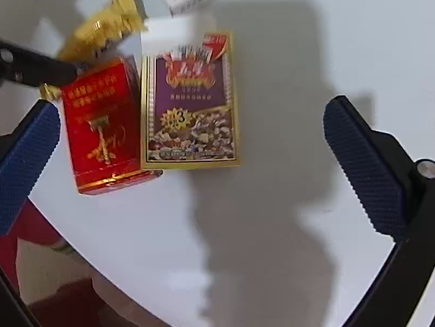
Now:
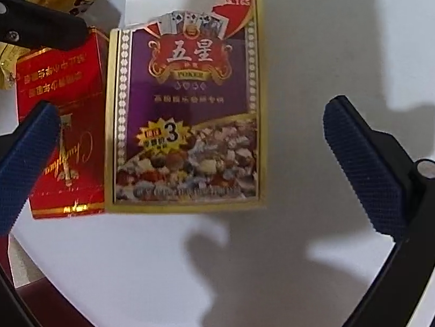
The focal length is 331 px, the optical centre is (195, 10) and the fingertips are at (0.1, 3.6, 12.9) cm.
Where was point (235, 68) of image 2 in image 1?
[217, 78]
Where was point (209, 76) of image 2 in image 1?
[202, 83]
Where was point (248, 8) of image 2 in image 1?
[224, 43]
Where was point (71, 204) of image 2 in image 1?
[109, 176]
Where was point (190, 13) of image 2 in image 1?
[189, 46]
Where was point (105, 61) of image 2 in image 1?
[137, 76]
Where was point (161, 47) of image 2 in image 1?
[173, 66]
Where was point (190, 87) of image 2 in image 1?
[191, 90]
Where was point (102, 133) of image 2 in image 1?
[136, 121]
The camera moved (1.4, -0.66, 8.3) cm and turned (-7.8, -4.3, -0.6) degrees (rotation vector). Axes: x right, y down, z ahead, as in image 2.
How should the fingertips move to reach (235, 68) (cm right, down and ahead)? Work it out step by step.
Same point in image 1: (217, 78)
Lens distortion: small
With the camera's turn undone = (217, 78) rotated by (7.8, 4.3, 0.6) degrees = (241, 33)
Parallax in y = 33 - 68 = -35 px
Pixels from centre = 33 - 10 = 23 px
Depth = (focal length · move down - pixels from centre · move ahead) / parallax = (331 · (-0.66) - 23 · 8.3) / (-35) = (-218.46 - 190.9) / (-35) = -409.36 / (-35) = 11.7 cm
Right of the camera = (x - centre x) · depth / focal length = (235 - 195) · 11.7 / 331 = 1.4 cm
Down from the camera = (y - centre y) · depth / focal length = (68 - 10) · 11.7 / 331 = 2.1 cm
From the fingertips = (right, down, depth) - fingertips = (1.4, 2.1, 11.7) - (0.1, 3.6, 12.9) = (1.3, -1.5, -1.2) cm
Between the fingers? no
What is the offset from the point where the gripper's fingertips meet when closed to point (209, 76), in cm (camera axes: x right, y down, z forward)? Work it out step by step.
Same point in image 1: (202, 83)
Lens distortion: small
With the camera's turn undone = (202, 83) rotated by (7.8, 4.3, 0.6) degrees = (226, 37)
Parallax in y = 37 - 76 = -39 px
Pixels from centre = 37 - 10 = 27 px
Depth = (focal length · move down - pixels from centre · move ahead) / parallax = (331 · (-0.66) - 27 · 8.3) / (-39) = (-218.46 - 224.1) / (-39) = -442.56 / (-39) = 11.3 cm
Right of the camera = (x - centre x) · depth / focal length = (209 - 195) · 11.3 / 331 = 0.5 cm
Down from the camera = (y - centre y) · depth / focal length = (76 - 10) · 11.3 / 331 = 2.3 cm
From the fingertips = (right, down, depth) - fingertips = (0.5, 2.3, 11.3) - (0.1, 3.6, 12.9) = (0.4, -1.3, -1.6) cm
Between the fingers? maybe
